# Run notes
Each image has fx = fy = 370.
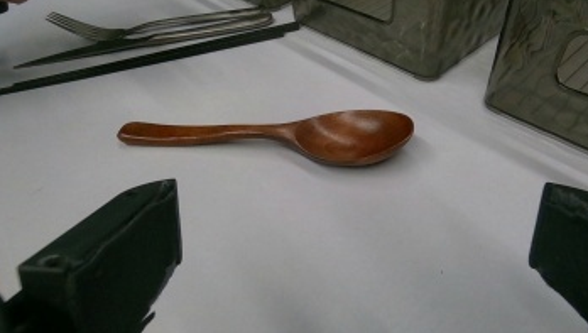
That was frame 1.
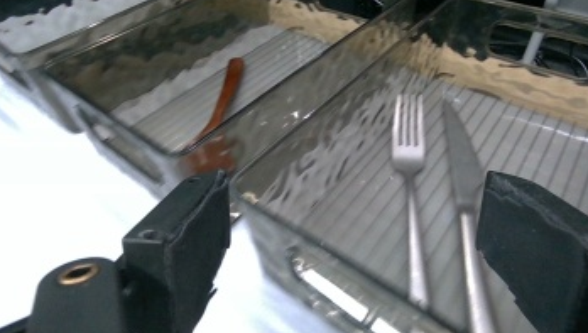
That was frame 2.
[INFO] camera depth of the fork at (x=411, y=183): 25.1 cm
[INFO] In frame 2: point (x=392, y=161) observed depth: 26.7 cm
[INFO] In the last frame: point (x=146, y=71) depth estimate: 32.6 cm
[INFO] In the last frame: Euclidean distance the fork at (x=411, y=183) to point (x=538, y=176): 8.9 cm
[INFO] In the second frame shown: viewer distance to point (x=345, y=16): 37.5 cm
